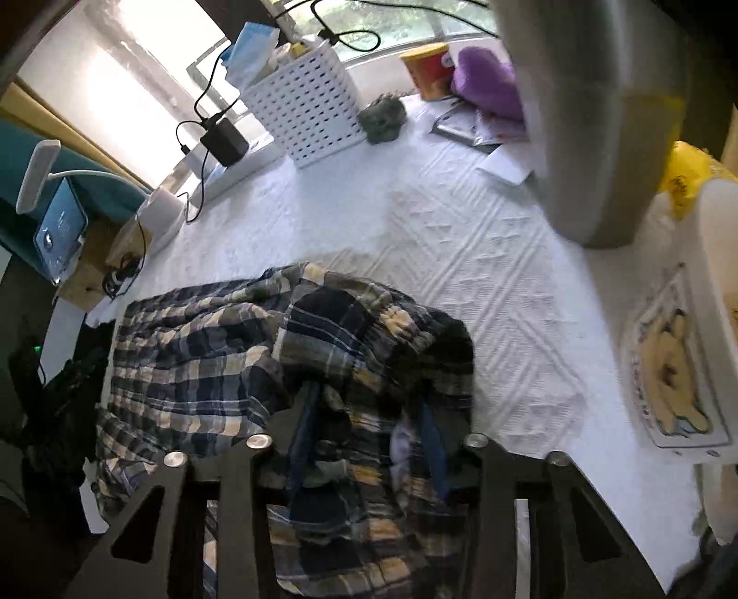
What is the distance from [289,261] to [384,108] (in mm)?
171

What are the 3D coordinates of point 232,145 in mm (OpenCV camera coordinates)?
(-189, -237, 314)

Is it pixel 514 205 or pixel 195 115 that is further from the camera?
pixel 195 115

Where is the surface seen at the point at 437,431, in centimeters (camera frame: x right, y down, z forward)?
(2.2, 3.6, 8.1)

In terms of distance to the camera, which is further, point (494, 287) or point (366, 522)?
point (494, 287)

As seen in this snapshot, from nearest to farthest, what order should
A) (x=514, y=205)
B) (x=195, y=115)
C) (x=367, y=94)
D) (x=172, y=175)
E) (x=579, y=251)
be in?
1. (x=579, y=251)
2. (x=514, y=205)
3. (x=367, y=94)
4. (x=172, y=175)
5. (x=195, y=115)

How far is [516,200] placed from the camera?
0.494ft

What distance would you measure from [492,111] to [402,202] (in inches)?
4.62

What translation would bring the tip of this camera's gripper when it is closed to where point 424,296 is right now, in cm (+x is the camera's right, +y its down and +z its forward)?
(3.0, -4.7, 2.5)

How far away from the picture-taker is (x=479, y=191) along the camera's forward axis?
0.166 m

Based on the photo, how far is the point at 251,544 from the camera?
0.134 ft

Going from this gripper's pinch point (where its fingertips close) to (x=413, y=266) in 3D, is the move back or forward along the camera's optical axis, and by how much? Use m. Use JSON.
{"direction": "forward", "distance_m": 0.035}

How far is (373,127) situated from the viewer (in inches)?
8.84

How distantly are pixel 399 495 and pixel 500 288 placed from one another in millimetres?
112

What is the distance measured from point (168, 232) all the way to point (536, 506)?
0.554 m

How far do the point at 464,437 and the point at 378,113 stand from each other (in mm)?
263

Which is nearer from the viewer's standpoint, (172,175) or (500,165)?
(500,165)

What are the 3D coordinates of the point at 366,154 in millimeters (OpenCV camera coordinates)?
(-1, -154, 241)

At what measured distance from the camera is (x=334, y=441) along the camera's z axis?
0.105 meters

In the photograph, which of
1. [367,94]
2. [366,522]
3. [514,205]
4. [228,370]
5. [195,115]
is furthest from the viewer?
[195,115]

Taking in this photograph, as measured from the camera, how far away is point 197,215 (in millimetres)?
372

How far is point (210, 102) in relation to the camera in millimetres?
1350

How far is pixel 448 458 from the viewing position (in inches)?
2.77

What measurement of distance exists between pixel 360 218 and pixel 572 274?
14.8 centimetres

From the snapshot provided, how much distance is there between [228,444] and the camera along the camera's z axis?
5.88 inches

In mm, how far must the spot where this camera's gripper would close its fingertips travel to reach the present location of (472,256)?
93

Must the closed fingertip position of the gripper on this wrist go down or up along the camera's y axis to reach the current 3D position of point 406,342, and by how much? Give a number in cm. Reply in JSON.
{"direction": "up", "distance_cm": 2.7}
